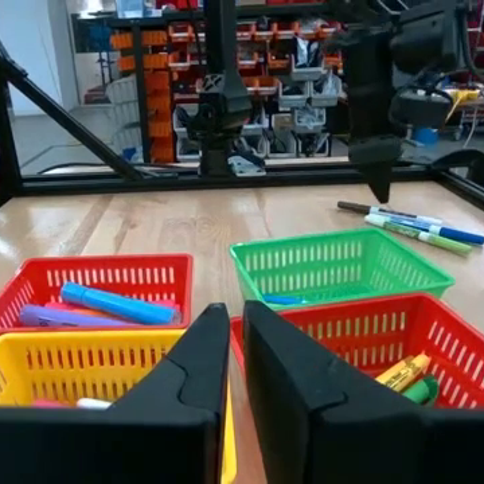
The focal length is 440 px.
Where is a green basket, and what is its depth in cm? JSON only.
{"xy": [350, 264], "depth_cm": 42.7}
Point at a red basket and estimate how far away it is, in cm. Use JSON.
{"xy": [377, 330], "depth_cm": 32.2}
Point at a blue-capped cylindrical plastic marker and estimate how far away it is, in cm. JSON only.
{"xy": [135, 309], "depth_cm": 35.8}
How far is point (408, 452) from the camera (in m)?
0.039
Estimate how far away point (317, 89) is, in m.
2.165
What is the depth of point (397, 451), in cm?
4.0
